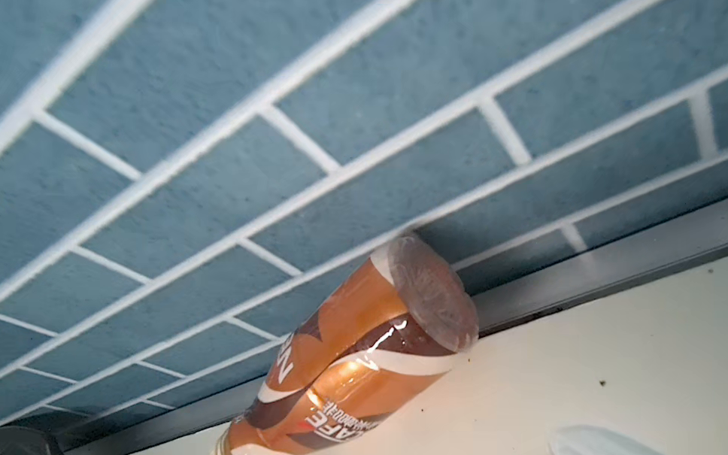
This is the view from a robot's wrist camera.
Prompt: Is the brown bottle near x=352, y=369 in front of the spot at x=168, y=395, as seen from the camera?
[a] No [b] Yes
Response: b

